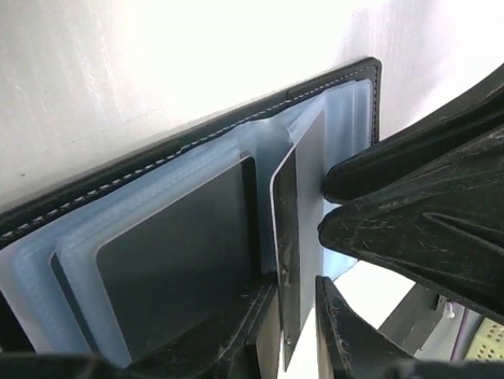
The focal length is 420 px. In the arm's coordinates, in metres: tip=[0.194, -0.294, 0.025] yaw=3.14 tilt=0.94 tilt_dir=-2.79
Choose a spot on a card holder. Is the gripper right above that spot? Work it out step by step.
Card holder: pixel (47, 268)
Going straight down, the gripper lands at: (295, 280)
Gap right in the image ≈ -0.068 m
Gap up in the image ≈ 0.044 m
Image right, in the arm's axes = (cos(yaw), sin(yaw)) = (cos(3.14), sin(3.14)) = (-1.000, 0.002)
Image up, in the arm's axes = (-sin(yaw), cos(yaw)) = (-0.002, -1.000)
Move = gap right * image right + gap up * image up = -0.068 * (-1.000, 0.002) + 0.044 * (-0.002, -1.000) = (0.068, -0.044) m
Goal = tip + move = (0.194, -0.294) + (0.068, -0.044) = (0.262, -0.338) m
Length of the move = sqrt(0.068^2 + (-0.044)^2) = 0.081 m
Lined up (within 0.02 m)? 0.081 >= 0.02, so no
